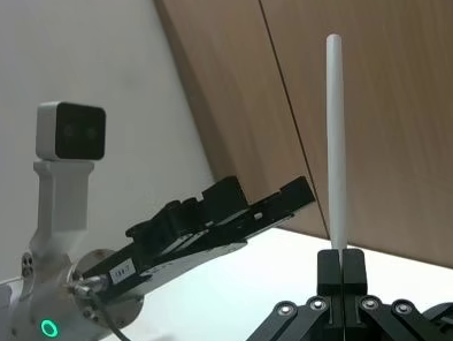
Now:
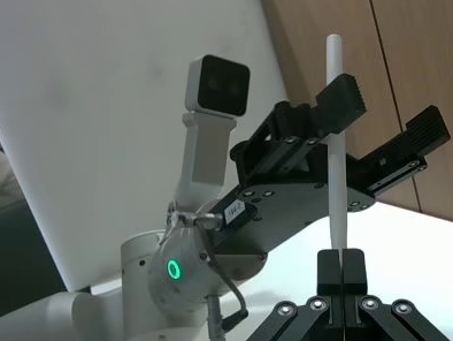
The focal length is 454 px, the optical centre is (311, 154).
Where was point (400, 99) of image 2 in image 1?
[303, 133]
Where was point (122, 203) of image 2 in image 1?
[17, 250]
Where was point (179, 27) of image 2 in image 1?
[79, 62]
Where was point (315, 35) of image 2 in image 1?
[221, 71]
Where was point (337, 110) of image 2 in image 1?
moved
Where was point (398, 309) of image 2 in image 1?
on the gripper
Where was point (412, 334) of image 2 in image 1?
on the gripper
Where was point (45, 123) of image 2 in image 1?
out of view
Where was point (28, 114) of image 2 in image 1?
out of view
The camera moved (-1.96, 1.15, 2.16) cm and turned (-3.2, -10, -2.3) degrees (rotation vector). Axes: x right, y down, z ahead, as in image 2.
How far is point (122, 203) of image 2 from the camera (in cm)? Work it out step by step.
Same point in image 1: (17, 250)
Lens distortion: too large to triangulate
Estimated depth ≈ 83.7 cm
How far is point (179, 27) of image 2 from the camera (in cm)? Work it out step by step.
Same point in image 1: (79, 62)
Lens distortion: small
Corrected for the turn = (79, 62) rotated by (3.2, 10, 2.3) degrees = (173, 35)
Disparity in y = 35 - 27 = 8 px, too small to triangulate
Estimated depth ≈ 86.3 cm
